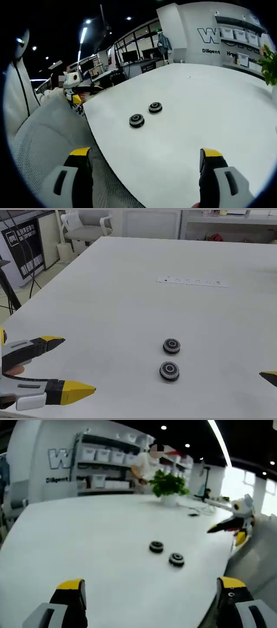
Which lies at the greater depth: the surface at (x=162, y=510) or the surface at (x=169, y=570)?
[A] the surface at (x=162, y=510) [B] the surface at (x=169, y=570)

[A]

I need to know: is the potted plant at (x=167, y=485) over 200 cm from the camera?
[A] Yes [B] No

[B]

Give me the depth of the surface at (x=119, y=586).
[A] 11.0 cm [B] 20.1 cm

[B]

